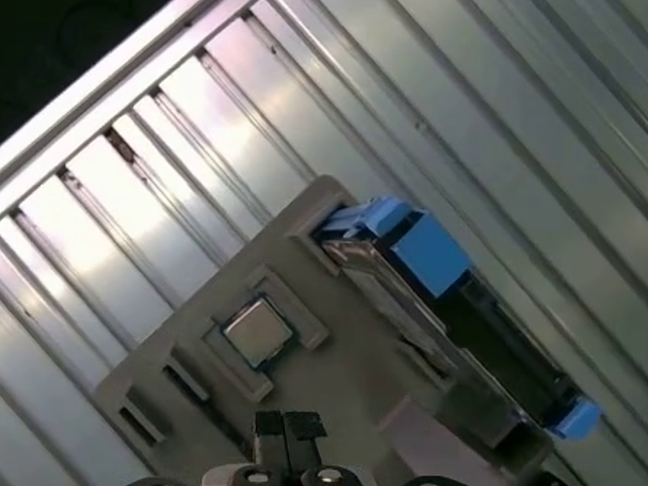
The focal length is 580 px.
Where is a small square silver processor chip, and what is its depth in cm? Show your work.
Position in the image: (257, 332)
Edges: (238, 351), (279, 314)
Size in the image = sqrt((279 - 238)^2 + (351 - 314)^2) = 55 px
True size ≈ 3.4 cm
Depth = focal length * true size / size in the image = 580 * 3.4 / 55 = 35.9 cm
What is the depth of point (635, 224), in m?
0.38
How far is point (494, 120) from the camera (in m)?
0.39
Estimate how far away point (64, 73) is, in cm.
119.6
